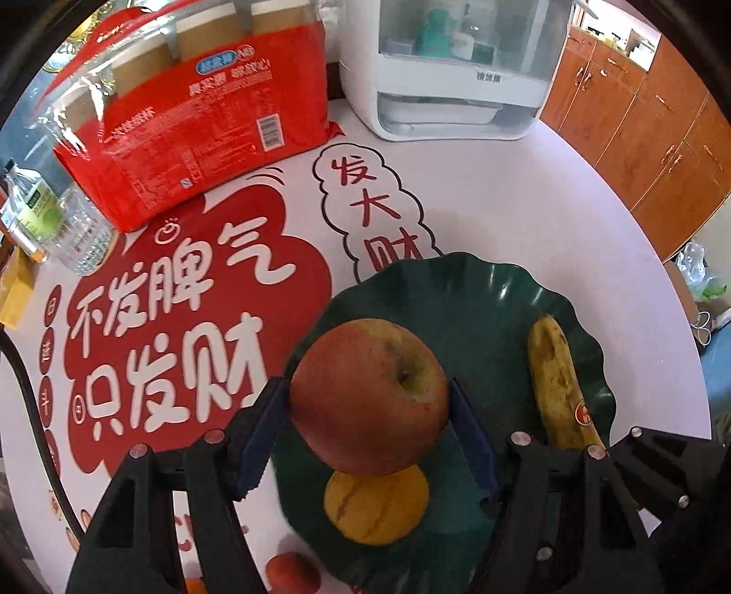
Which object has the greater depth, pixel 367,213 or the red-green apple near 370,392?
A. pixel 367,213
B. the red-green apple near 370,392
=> A
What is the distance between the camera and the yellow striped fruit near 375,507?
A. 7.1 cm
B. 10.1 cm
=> B
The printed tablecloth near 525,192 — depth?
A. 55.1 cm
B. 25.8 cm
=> B
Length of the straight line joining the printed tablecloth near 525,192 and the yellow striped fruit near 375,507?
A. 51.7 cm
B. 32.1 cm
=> B
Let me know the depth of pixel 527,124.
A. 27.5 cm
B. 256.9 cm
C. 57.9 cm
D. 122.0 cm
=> A
